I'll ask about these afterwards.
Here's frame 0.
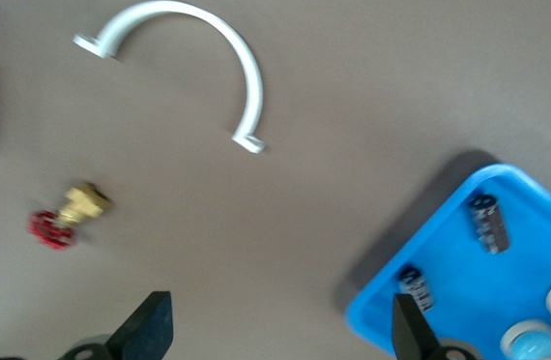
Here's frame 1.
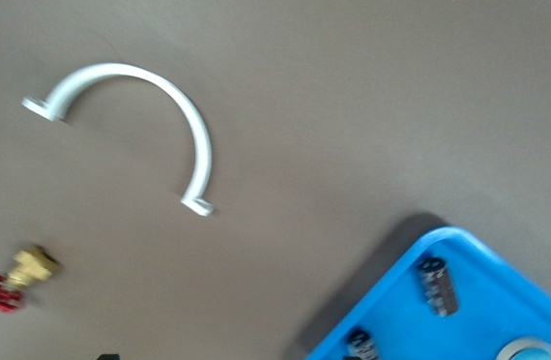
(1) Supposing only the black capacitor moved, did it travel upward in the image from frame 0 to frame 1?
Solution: no
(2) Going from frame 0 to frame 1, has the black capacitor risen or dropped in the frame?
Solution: dropped
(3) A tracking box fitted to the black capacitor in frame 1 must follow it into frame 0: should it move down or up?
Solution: up
